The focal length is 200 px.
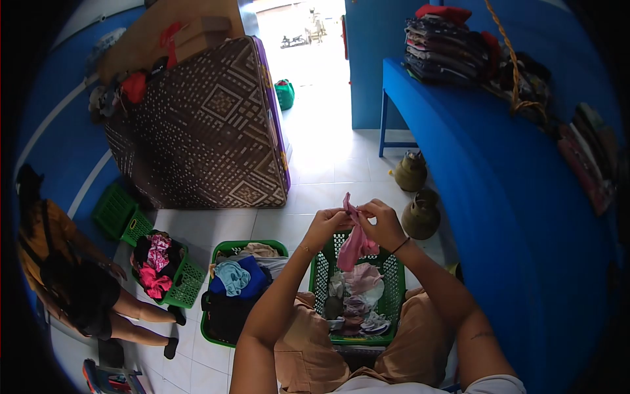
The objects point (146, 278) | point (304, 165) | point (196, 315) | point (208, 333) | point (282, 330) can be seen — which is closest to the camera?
point (282, 330)

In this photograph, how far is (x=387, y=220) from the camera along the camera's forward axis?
37.5cm

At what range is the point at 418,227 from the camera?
1.07 meters

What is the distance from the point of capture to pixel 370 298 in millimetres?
976

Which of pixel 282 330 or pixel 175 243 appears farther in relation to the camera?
pixel 175 243

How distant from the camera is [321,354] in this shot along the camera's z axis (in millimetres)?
340

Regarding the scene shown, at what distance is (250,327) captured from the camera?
11.28 inches

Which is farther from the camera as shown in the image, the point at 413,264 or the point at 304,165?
the point at 304,165

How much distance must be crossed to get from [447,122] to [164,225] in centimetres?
226.9

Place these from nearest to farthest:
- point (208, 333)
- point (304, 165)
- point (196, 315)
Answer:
point (208, 333)
point (196, 315)
point (304, 165)

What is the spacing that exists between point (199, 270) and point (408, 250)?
1364mm

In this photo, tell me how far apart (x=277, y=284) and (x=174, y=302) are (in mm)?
1082

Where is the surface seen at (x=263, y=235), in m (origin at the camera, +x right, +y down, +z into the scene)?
(-0.416, 0.259, 1.348)

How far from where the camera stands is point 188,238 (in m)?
1.40

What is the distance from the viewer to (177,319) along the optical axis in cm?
94.5

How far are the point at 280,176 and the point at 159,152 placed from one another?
1.06 meters

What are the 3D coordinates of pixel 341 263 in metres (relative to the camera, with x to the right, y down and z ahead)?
(0.059, 0.214, 0.634)

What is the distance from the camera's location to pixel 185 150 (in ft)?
3.88

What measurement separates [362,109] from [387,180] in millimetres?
703

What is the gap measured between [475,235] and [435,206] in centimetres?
75.4

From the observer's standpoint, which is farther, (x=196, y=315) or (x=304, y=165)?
(x=304, y=165)

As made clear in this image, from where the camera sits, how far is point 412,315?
0.36 metres

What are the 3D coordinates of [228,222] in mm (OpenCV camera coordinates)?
(-750, 192, 1470)
